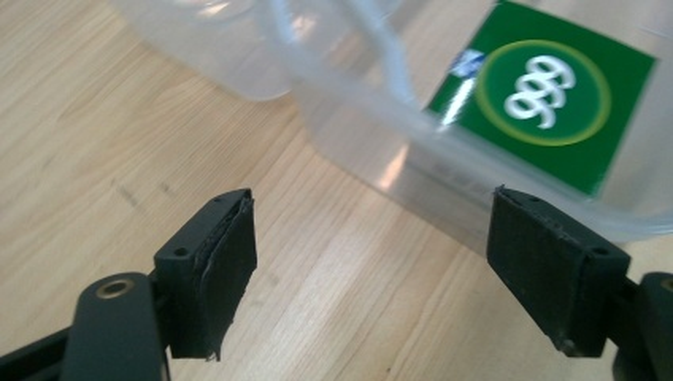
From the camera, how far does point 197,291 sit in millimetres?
68

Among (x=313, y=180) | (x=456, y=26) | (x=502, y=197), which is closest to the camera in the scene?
(x=502, y=197)

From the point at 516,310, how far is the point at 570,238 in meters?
0.144

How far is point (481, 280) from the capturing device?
0.655 ft

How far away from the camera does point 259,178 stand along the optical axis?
0.235 m

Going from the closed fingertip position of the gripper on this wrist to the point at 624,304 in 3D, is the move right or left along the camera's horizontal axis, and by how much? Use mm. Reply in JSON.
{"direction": "right", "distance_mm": 45}

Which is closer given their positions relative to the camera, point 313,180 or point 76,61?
point 313,180

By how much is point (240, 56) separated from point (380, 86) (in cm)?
16.1

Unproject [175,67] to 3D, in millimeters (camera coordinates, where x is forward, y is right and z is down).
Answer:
(279, -131, -100)

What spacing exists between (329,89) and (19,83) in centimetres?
29.9

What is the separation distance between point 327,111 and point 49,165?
21.7 centimetres

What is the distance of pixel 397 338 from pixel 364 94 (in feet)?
0.441

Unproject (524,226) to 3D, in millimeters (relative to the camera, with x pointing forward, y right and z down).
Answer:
(84, 46, 9)

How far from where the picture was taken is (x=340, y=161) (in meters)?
0.225

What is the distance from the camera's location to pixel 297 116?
0.829 ft

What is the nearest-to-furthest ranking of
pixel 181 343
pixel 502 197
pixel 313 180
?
1. pixel 181 343
2. pixel 502 197
3. pixel 313 180

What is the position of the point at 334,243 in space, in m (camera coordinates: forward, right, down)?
(0.214, -0.002, 0.033)

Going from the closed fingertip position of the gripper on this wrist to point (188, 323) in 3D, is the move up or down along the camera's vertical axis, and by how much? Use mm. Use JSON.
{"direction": "down", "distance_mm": 19}

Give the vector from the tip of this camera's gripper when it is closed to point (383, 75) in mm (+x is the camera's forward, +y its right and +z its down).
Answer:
(21, 9, -52)

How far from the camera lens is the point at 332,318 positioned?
198mm

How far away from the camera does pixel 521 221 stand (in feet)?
0.280

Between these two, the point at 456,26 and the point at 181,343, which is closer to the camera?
the point at 181,343

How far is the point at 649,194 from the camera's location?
213 millimetres

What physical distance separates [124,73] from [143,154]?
8.3 centimetres

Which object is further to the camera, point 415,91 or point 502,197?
point 415,91

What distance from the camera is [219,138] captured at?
0.250 metres

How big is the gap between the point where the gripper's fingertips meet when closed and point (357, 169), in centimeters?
10.9
